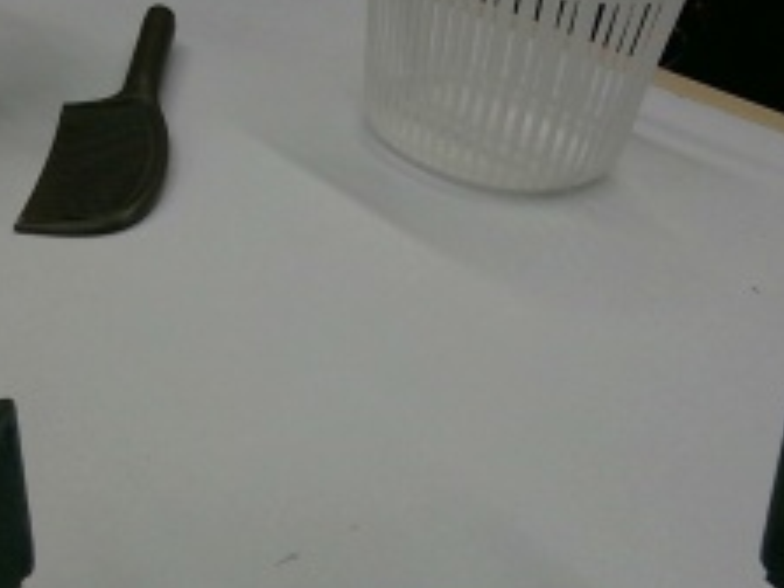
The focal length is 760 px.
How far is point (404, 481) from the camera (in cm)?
20.4
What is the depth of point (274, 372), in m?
0.233
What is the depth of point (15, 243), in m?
0.277
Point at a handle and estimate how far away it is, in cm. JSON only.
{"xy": [155, 40], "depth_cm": 40.3}
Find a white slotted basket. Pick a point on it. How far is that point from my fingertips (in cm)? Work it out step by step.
Where the fingertips would meet: at (391, 425), depth ≈ 11.2 cm
White slotted basket: at (516, 43), depth ≈ 29.0 cm
Ahead = object depth − fingertip depth = 29.0 − 11.2 = 17.8 cm
Right of the fingertips ≈ 6.2 cm
Down from the fingertips ≈ -13.5 cm
Total distance = √(ahead² + right² + down²) = √(17.8² + 6.2² + (-13.5)²) = 23.2 cm
